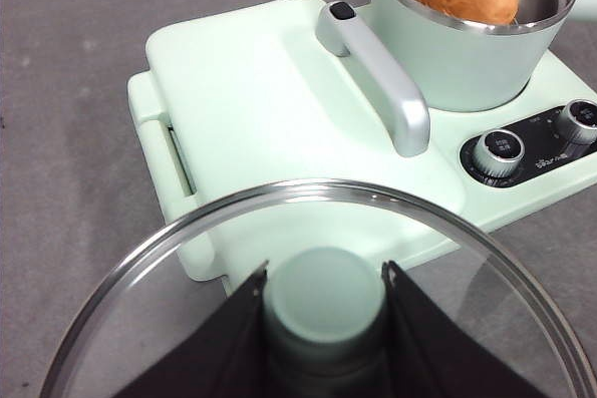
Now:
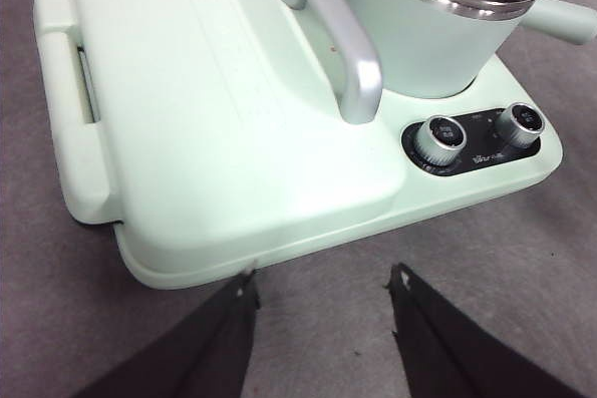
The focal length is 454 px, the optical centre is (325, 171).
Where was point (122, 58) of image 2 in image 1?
[205, 135]
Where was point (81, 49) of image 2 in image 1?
[171, 129]
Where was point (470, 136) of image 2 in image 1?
[528, 144]
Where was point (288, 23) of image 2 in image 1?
[337, 71]
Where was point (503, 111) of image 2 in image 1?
[562, 110]
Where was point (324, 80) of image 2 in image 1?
[377, 119]
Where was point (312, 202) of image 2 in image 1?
[380, 236]
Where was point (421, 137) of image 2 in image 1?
[479, 152]
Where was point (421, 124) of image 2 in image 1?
[478, 139]
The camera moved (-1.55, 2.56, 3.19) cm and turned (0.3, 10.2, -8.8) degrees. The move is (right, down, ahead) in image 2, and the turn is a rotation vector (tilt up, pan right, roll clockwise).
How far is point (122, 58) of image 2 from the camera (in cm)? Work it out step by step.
In image 1: (205, 135)
Lens distortion: small
Without the rotation = (205, 135) rotated by (-0.3, -10.2, 8.8) degrees = (121, 110)
Parallax in y = 110 - 58 = 52 px
Pixels from centre = 110 - 171 = -61 px
Depth = (focal length * move down - pixels from centre * move ahead) / parallax = (454 * 2.56 - (-61) * 3.19) / 52 = (1162.24 - (-194.59)) / 52 = 1356.83 / 52 = 26.1 cm
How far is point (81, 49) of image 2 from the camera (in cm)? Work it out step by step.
In image 1: (171, 129)
Lens distortion: small
Without the rotation = (171, 129) rotated by (-0.3, -10.2, 8.8) degrees = (84, 97)
Parallax in y = 97 - 49 = 48 px
Pixels from centre = 97 - 171 = -74 px
Depth = (focal length * move down - pixels from centre * move ahead) / parallax = (454 * 2.56 - (-74) * 3.19) / 48 = (1162.24 - (-236.06)) / 48 = 1398.3 / 48 = 29.1 cm
